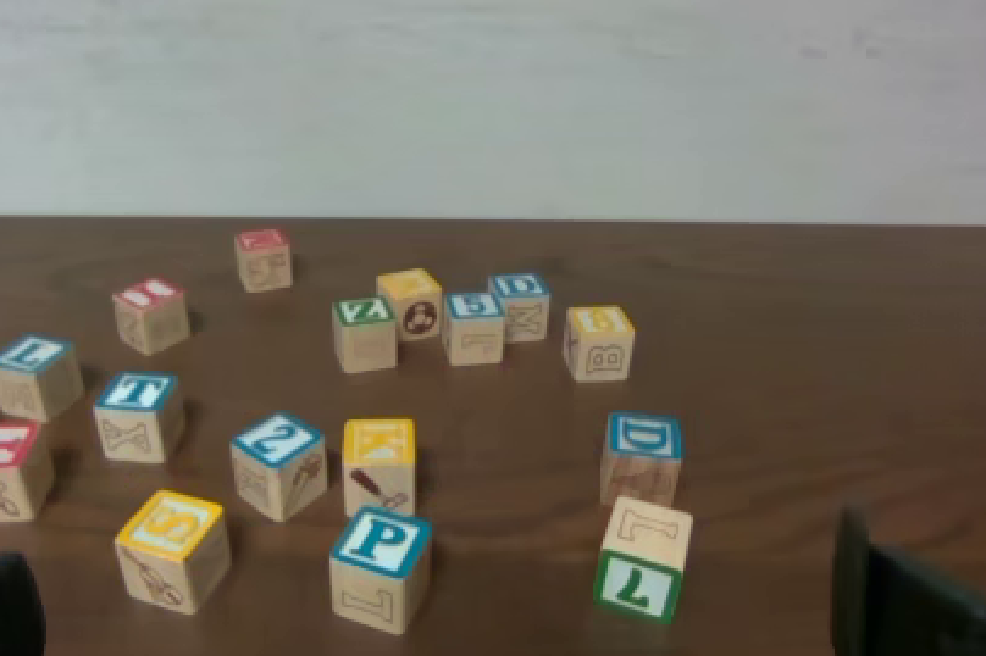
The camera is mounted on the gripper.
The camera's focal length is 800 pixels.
[request] If a caption for this image read 'the patterned cube seen at <277, 452> is on the right, the yellow-faced cube seen at <596, 340> is on the left', would the caption contain an error?
[reply] yes
[request] With a horizontal ruler's zero at the left edge of the photo, which has the larger reading, the patterned cube seen at <277, 452> or the yellow-faced cube seen at <596, 340>?
[reply] the yellow-faced cube
